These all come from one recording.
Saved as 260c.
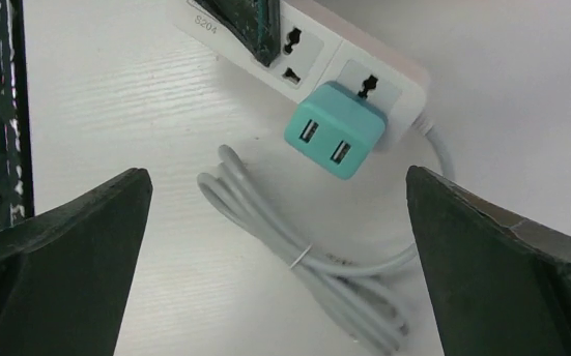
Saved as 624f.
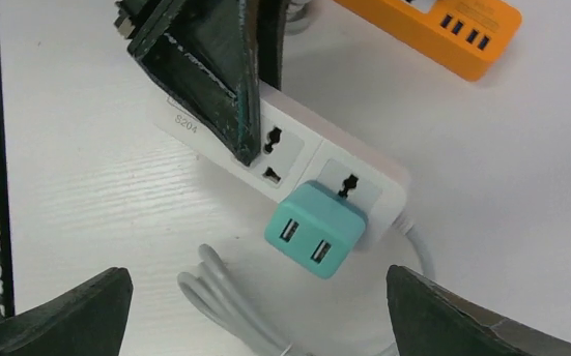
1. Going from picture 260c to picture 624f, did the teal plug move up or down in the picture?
Down.
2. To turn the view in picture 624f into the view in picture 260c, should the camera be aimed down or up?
Down.
